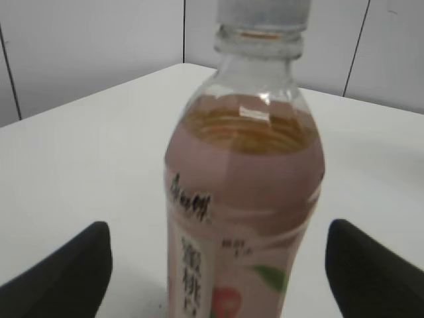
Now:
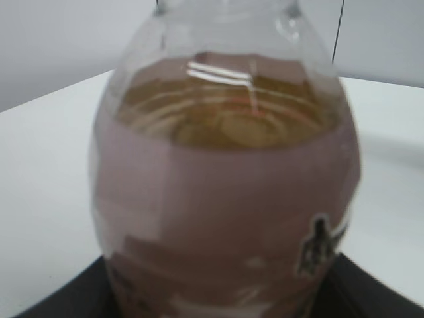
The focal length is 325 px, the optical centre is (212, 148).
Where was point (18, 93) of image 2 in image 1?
[52, 92]
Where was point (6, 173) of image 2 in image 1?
[54, 167]
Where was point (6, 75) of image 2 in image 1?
[44, 74]
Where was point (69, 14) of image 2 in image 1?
[104, 22]
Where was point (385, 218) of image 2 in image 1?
[388, 233]
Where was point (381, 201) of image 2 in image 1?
[385, 217]
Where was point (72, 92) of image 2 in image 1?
[103, 95]
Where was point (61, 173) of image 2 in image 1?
[102, 170]
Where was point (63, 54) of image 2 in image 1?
[95, 58]
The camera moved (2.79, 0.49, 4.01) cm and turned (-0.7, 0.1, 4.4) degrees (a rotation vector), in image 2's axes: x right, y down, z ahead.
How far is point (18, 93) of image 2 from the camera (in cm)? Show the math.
In image 1: (52, 92)
Lens distortion: small
With the camera's turn undone = (52, 92) rotated by (0.7, -0.1, -4.4) degrees = (47, 100)
Parallax in x = 47 - 18 = 29 px
Pixels from centre = 47 - 212 = -165 px
Depth = (focal length × move right - pixels from centre × move ahead) / parallax = (325 × 2.79 - (-165) × 4.01) / 29 = (906.75 - (-661.65)) / 29 = 1568.4 / 29 = 54.1 cm
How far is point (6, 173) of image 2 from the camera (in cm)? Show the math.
In image 1: (54, 167)
Lens distortion: small
With the camera's turn undone = (54, 167) rotated by (0.7, -0.1, -4.4) degrees = (55, 175)
Parallax in x = 55 - 6 = 49 px
Pixels from centre = 55 - 212 = -157 px
Depth = (focal length × move right - pixels from centre × move ahead) / parallax = (325 × 2.79 - (-157) × 4.01) / 49 = (906.75 - (-629.57)) / 49 = 1536.32 / 49 = 31.4 cm
